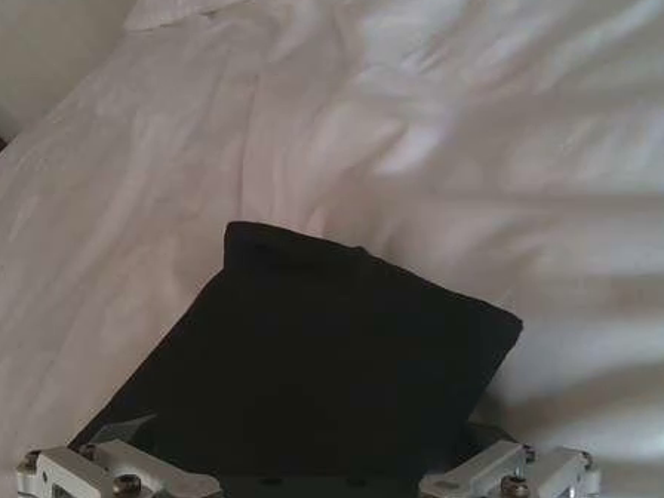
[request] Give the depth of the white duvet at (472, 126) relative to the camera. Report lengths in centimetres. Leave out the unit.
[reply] 33.0
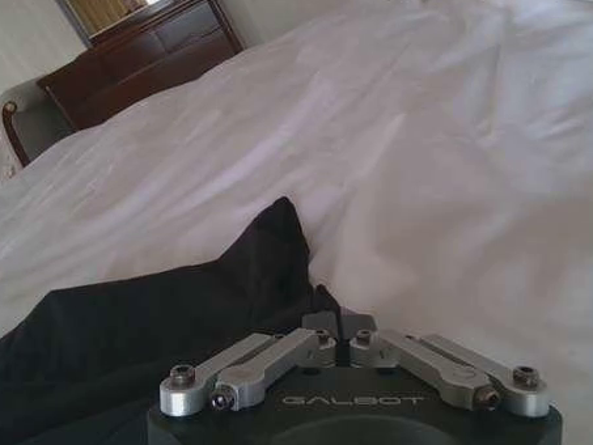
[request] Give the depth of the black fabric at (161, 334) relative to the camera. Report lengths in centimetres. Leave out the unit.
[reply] 32.8
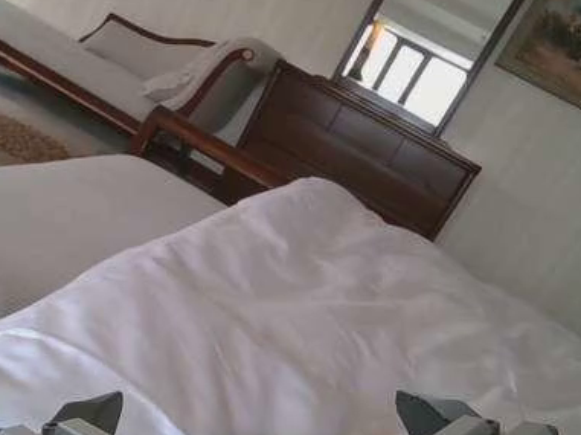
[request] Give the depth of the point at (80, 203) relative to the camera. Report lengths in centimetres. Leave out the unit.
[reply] 116.3
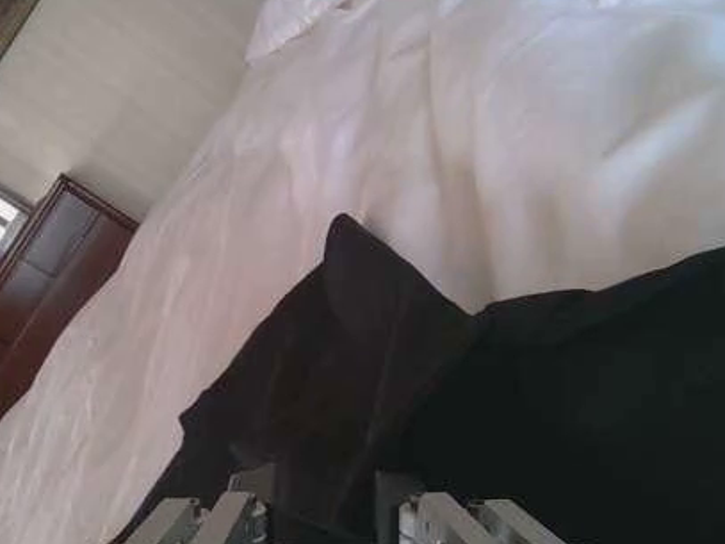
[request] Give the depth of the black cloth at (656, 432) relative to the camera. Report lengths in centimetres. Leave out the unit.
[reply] 17.9
